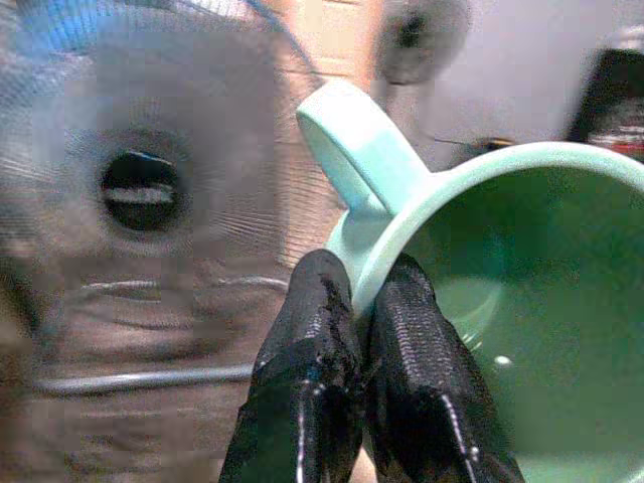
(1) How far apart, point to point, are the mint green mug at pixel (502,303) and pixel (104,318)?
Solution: 24.4 in.
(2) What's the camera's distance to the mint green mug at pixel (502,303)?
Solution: 5.8 in.
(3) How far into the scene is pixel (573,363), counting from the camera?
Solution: 5.0 in.
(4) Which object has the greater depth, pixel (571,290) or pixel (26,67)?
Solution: Pixel (26,67).
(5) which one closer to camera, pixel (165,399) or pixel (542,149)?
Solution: Pixel (542,149).
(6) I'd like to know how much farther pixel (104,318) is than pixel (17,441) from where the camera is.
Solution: 5.1 in.
